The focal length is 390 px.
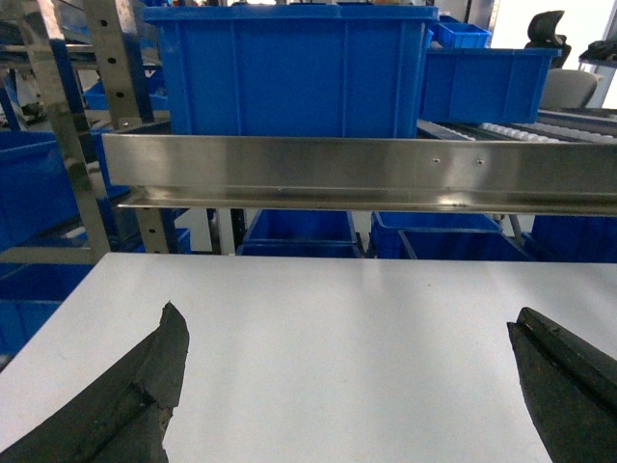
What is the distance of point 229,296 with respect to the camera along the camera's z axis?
525 mm

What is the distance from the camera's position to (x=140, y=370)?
7.6 centimetres

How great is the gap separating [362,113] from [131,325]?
1.298 ft

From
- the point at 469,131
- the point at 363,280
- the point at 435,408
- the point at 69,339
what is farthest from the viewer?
the point at 469,131

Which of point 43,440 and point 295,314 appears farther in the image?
point 295,314

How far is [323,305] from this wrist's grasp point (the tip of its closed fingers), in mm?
415

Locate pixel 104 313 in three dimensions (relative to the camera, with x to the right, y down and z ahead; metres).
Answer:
(-0.270, 0.091, 0.493)

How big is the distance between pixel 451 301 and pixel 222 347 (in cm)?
30.1

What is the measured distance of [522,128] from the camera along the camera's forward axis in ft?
3.148

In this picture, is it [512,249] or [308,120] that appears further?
[512,249]

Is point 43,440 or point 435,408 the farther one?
point 435,408

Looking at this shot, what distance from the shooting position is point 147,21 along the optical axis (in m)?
0.475

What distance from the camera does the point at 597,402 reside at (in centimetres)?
7.6

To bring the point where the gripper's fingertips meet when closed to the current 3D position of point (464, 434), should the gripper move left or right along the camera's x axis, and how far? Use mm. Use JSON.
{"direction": "right", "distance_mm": 124}

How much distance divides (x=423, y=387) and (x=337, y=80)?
0.377 m

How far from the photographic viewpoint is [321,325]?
478 millimetres

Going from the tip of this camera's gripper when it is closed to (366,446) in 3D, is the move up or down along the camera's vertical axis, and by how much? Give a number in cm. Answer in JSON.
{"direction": "down", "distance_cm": 15.9}

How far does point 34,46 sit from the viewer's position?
1.864ft

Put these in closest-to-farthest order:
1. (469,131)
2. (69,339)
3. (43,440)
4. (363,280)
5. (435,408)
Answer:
(43,440)
(435,408)
(69,339)
(363,280)
(469,131)

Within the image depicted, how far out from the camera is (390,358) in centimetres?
43.2

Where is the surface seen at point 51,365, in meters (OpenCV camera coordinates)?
(-0.287, 0.134, 0.419)

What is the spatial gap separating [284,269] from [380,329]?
17.6cm

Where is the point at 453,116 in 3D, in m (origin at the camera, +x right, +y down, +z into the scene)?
(0.336, -0.310, 0.962)

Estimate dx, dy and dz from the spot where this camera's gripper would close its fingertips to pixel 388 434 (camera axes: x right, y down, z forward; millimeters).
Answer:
(55, 153, 252)

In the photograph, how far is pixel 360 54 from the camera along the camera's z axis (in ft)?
1.582

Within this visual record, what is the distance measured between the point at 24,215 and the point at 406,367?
759 mm

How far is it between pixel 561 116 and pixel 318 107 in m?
0.824
